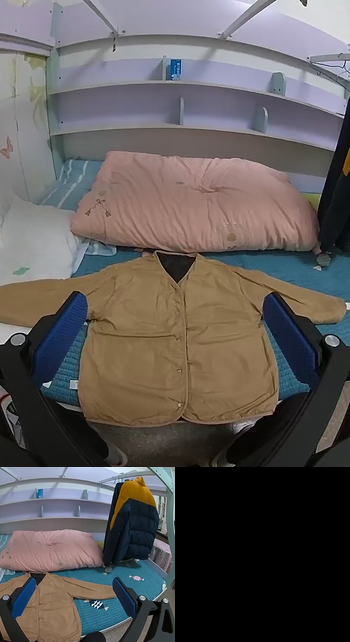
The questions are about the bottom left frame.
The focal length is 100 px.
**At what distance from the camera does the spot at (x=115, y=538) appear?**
65.5 centimetres

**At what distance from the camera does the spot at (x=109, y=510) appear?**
131.4 centimetres

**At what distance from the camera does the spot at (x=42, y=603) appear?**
47.0 centimetres

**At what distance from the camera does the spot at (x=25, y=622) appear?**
32.9 centimetres

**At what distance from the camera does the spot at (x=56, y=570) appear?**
75.8 centimetres

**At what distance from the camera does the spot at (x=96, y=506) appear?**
121.6 centimetres

